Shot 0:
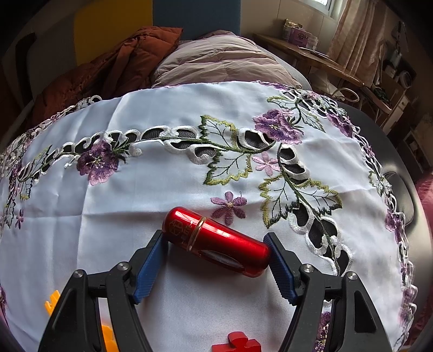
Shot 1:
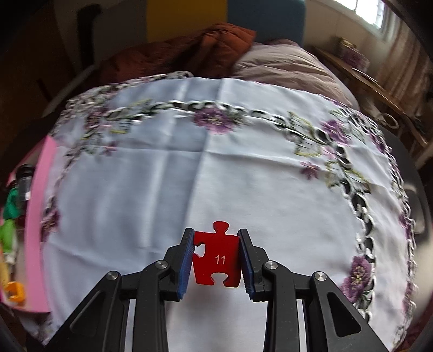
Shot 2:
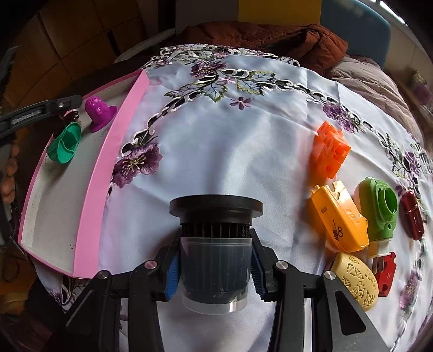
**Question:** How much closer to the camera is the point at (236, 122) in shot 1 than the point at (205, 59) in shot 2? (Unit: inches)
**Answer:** 1.6 in

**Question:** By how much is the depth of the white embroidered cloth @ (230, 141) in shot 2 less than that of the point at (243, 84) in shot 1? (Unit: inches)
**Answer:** 4.2 in

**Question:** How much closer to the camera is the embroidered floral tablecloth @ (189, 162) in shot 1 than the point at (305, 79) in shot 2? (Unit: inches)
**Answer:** 1.2 in

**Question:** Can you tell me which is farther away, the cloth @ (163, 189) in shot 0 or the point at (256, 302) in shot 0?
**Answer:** The cloth @ (163, 189) in shot 0

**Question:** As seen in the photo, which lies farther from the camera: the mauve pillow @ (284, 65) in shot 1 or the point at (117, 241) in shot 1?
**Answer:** The mauve pillow @ (284, 65) in shot 1

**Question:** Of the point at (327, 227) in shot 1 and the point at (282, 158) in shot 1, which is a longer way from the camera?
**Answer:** The point at (282, 158) in shot 1

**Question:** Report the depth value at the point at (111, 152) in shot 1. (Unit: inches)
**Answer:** About 7.3 in

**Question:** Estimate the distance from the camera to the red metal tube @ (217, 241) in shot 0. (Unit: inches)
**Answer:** About 3.7 in

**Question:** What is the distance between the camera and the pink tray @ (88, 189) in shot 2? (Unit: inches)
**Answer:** About 4.3 in

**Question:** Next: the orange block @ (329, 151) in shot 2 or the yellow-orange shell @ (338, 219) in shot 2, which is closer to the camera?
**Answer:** The yellow-orange shell

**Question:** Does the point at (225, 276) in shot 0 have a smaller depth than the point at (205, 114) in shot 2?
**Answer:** Yes

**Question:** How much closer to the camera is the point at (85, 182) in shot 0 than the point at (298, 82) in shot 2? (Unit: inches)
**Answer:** 3.1 in

